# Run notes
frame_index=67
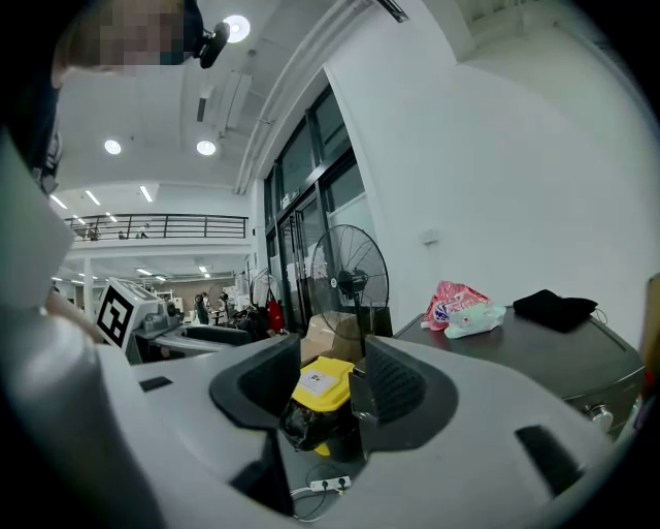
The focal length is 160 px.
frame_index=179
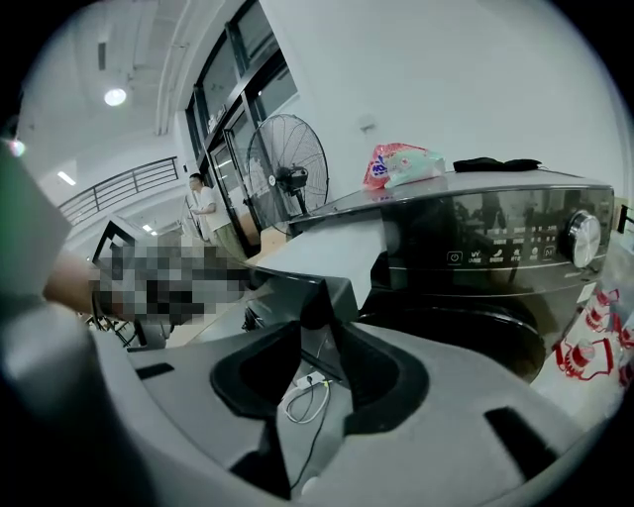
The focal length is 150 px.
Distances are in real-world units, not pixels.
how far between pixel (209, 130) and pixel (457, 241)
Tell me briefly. Around 3.68 meters, point to point.
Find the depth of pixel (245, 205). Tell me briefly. Depth: 2.41 meters.
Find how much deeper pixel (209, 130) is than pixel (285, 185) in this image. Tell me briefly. Roughly 1.07 meters.
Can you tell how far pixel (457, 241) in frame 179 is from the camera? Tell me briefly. Maybe 0.14 meters.
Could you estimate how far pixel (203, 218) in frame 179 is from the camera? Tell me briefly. 2.65 meters or so.
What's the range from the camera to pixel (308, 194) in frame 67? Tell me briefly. It's about 2.53 meters away.
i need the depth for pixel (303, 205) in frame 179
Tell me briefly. 1.03 meters, roughly.
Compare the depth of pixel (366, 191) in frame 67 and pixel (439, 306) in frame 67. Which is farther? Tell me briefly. Farther: pixel (366, 191) in frame 67
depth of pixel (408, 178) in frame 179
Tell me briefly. Close to 0.33 meters.
